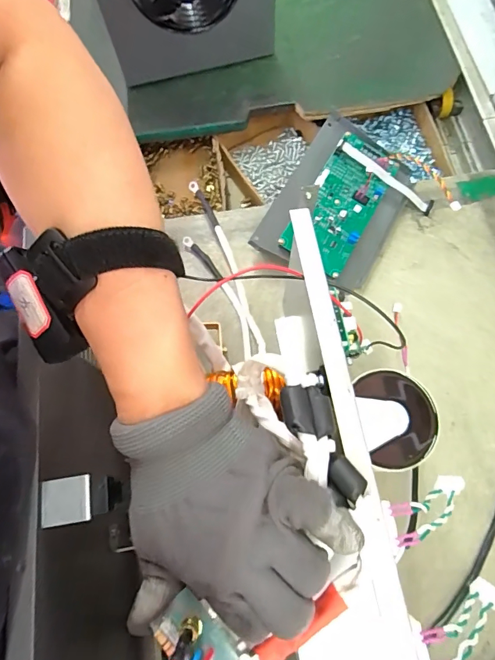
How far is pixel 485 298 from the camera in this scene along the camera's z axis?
1.683ft

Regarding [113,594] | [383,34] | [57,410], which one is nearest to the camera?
[57,410]

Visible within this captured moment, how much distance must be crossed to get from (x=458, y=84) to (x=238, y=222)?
0.425 meters

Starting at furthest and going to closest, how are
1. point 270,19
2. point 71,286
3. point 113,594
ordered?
point 270,19 > point 113,594 > point 71,286

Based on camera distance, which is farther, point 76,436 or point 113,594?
point 113,594

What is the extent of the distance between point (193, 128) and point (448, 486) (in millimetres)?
573

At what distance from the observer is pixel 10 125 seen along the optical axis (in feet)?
0.648

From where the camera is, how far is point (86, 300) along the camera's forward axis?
21.8 centimetres

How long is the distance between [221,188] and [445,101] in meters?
0.389

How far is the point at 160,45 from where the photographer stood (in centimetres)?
58.8

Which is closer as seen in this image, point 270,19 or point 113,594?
point 113,594

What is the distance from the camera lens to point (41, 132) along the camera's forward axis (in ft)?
0.655

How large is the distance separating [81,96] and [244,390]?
198mm

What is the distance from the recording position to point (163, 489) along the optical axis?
0.226m

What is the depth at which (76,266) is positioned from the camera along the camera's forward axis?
0.698 ft

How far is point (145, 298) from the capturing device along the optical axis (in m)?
0.221

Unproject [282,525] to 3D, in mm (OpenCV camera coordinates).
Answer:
(19, 100, 211)

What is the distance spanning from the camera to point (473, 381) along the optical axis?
486mm

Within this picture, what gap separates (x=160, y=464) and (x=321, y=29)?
74.1 cm

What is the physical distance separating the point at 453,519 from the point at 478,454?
0.255ft

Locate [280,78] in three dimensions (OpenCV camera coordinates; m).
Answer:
(0.054, -0.396, 0.645)

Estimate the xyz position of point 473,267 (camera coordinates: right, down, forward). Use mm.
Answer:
(300, -83, 528)

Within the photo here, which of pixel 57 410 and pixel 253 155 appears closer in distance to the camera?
pixel 57 410
